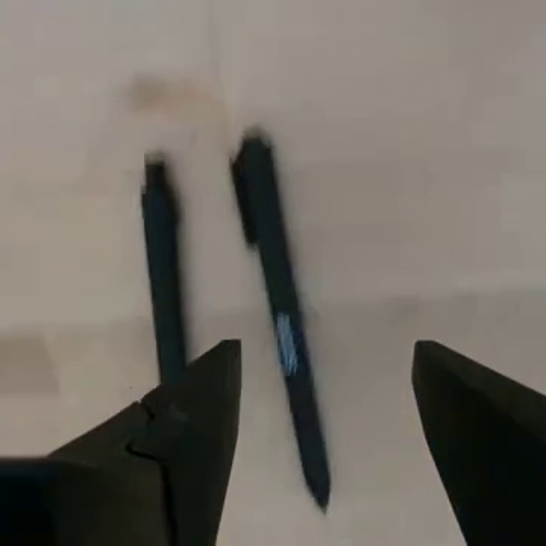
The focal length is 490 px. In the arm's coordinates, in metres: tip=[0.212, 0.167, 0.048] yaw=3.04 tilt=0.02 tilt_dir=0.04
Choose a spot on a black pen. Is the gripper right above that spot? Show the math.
Black pen: pixel (252, 169)
Where the gripper would land: (315, 269)
Gap right in the picture ≈ -0.020 m
Gap up in the picture ≈ 0.033 m
Picture right, in the arm's axes = (cos(yaw), sin(yaw)) = (cos(3.04), sin(3.04)) = (-0.995, 0.101)
Picture up, in the arm's axes = (-sin(yaw), cos(yaw)) = (-0.101, -0.995)
Move = gap right × picture right + gap up × picture up = -0.020 × (-0.995, 0.101) + 0.033 × (-0.101, -0.995) = (0.017, -0.035) m
Target = tip + move = (0.212, 0.167) + (0.017, -0.035) = (0.229, 0.132) m
Length of the move = √(0.017² + (-0.035)²) = 0.039 m
Lined up (within 0.02 m)? 0.039 ≥ 0.02, so no
